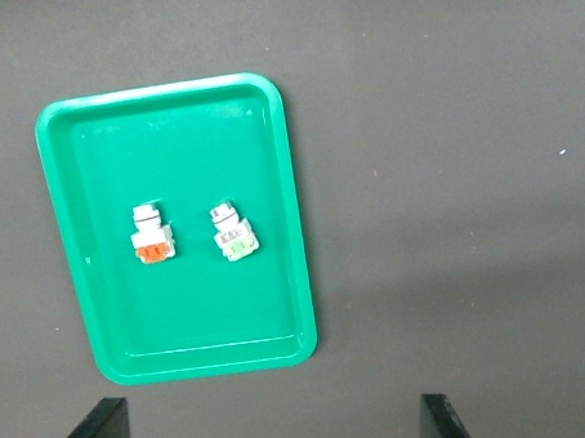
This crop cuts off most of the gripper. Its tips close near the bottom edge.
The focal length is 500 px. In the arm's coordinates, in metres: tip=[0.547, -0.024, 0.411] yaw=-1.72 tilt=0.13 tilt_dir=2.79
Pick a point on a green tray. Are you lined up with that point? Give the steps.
Green tray: pixel (188, 147)
Where the gripper would land: (308, 217)
Error right in the image ≈ -0.131 m
Error up in the image ≈ 0.081 m
Image right, in the arm's axes = (cos(yaw), sin(yaw)) = (cos(-1.72), sin(-1.72)) = (-0.149, -0.989)
Image up, in the arm's axes = (-sin(yaw), cos(yaw)) = (0.989, -0.149)
Move = error right × image right + error up × image up = -0.131 × (-0.149, -0.989) + 0.081 × (0.989, -0.149) = (0.100, 0.117) m
Goal = tip + move = (0.547, -0.024) + (0.100, 0.117) = (0.647, 0.093) m
Length of the move = √(0.100² + 0.117²) = 0.154 m
Lined up (within 0.02 m)? 0.154 ≥ 0.02, so no
